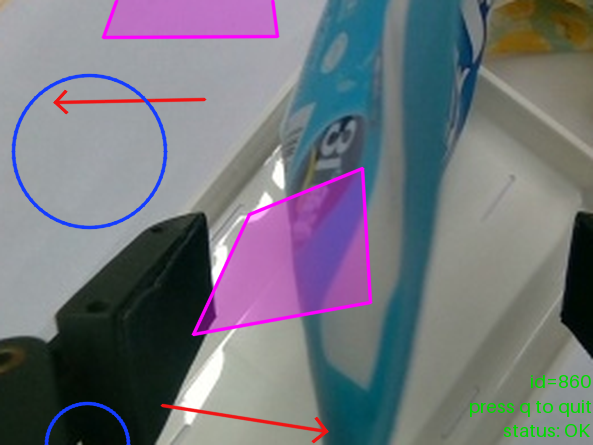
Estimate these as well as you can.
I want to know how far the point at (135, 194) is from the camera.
11.9 inches
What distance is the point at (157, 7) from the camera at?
12.4 inches
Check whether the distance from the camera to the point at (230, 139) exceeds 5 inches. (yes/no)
yes
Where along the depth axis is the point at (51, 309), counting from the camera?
11.7 inches
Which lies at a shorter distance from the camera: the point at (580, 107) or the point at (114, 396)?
the point at (114, 396)
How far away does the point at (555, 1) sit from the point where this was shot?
11.1 inches
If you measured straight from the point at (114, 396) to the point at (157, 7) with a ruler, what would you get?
11.7 inches
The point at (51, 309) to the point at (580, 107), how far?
13.5 inches
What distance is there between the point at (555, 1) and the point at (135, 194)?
11.0 inches
